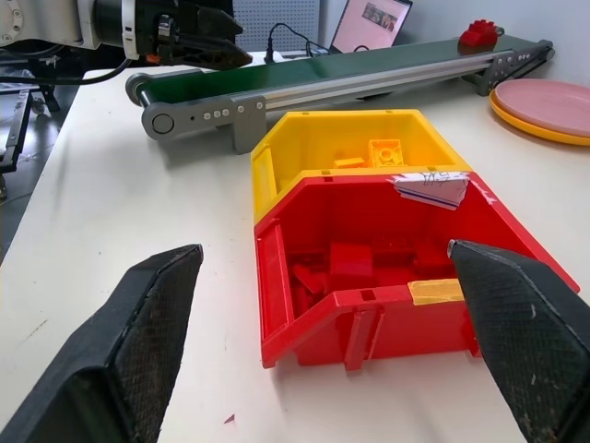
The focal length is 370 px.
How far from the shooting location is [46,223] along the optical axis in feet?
1.094

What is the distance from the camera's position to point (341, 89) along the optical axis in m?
0.488

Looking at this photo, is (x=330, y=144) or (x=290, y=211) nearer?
(x=290, y=211)

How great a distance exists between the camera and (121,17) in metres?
0.335

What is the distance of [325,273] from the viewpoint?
0.902 feet

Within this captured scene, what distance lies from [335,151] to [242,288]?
193 mm

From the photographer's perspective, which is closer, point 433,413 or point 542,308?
point 542,308

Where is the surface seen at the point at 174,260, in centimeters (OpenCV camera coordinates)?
(-2.7, 0.9, 8.5)

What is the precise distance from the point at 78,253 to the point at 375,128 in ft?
1.011

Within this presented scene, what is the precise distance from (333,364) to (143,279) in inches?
7.36

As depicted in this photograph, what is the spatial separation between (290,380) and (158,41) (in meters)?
0.330

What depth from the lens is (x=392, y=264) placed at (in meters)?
0.291

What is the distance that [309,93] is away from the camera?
1.528 ft

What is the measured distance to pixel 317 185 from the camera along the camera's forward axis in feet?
0.860

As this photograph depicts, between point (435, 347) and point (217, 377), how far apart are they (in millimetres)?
141

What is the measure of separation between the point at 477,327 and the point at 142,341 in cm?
7.6

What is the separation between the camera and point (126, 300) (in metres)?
0.068

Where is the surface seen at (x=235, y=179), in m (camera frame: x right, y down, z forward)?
(-0.058, -0.045, 0.390)

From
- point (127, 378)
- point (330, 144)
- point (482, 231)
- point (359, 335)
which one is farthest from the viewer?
point (330, 144)

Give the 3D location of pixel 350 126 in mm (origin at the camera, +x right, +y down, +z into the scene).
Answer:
(64, -99, 380)

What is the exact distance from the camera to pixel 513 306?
73 mm

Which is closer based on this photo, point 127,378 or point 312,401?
point 127,378

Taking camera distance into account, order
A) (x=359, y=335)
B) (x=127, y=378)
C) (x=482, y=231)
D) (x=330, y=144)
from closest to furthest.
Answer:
1. (x=127, y=378)
2. (x=359, y=335)
3. (x=482, y=231)
4. (x=330, y=144)
